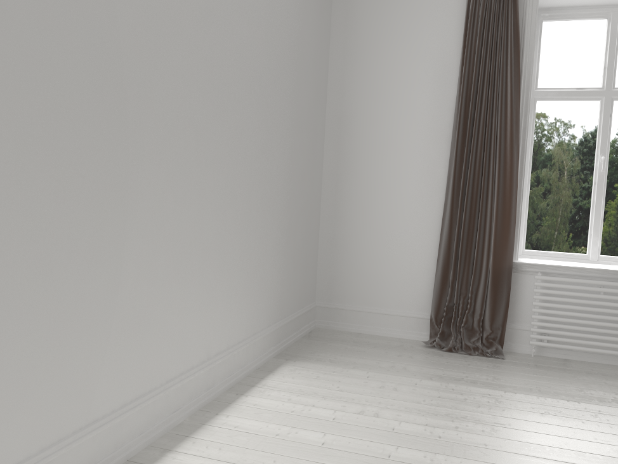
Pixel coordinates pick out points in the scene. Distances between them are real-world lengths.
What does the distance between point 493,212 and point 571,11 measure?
1.67m

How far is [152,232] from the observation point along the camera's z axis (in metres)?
2.27

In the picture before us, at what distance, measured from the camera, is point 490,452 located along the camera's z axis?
2.42m

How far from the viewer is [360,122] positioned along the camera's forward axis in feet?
14.7

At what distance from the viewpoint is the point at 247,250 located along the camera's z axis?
10.5 feet

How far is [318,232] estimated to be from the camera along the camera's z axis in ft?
15.0

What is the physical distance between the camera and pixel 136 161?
2.13 metres

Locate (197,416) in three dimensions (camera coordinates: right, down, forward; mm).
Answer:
(-526, 867, 2635)

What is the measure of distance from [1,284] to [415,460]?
1690mm

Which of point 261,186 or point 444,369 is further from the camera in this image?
point 444,369

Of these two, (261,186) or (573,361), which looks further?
(573,361)

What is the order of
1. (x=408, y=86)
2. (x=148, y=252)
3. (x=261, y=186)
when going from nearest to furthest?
(x=148, y=252)
(x=261, y=186)
(x=408, y=86)

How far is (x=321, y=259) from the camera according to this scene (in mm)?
4606

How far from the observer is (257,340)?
3415 mm

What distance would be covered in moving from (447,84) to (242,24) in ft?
6.28

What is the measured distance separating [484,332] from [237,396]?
2.04 metres

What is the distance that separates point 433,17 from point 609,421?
9.84 ft

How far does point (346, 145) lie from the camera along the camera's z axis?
4.51 m

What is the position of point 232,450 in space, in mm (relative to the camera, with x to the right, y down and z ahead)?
(-315, 898, 2308)

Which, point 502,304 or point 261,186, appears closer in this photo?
point 261,186

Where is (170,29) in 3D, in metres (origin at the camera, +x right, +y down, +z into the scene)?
(-0.56, -0.83, 2.30)

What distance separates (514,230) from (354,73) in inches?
67.7

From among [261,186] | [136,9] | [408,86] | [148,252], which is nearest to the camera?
[136,9]
